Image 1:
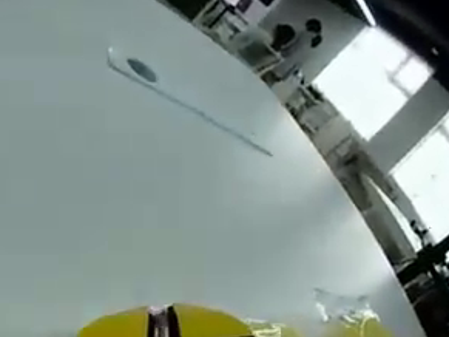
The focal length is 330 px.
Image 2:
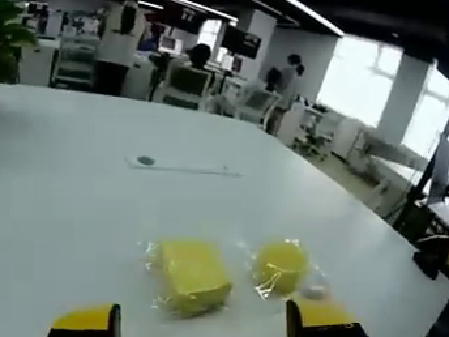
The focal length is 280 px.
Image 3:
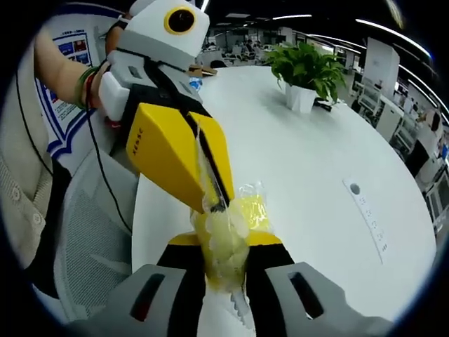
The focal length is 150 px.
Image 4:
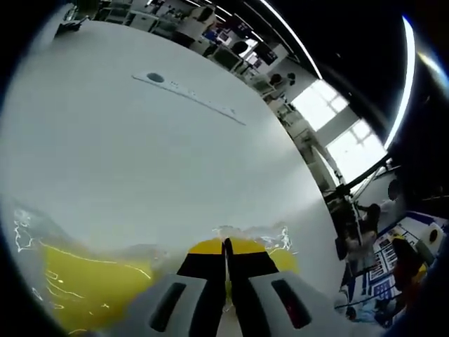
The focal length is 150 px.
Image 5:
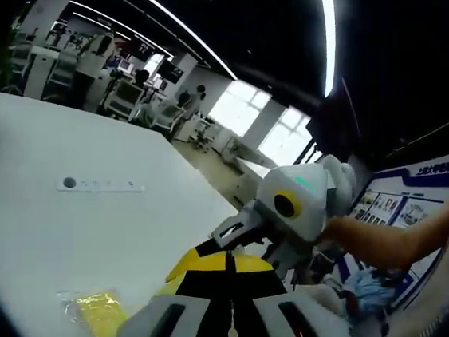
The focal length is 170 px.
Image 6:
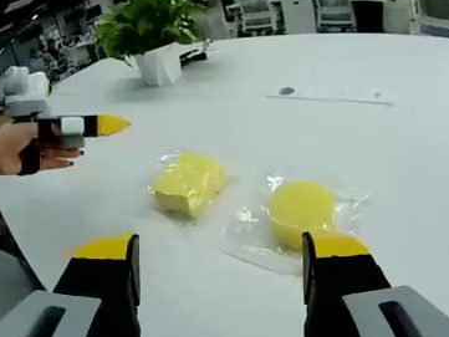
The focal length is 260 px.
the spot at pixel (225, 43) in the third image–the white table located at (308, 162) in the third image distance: 20.2 feet
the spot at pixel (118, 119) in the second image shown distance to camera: 2.6 feet
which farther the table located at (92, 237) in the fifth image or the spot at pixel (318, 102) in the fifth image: The spot at pixel (318, 102) in the fifth image
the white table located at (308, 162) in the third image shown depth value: 1.3 feet
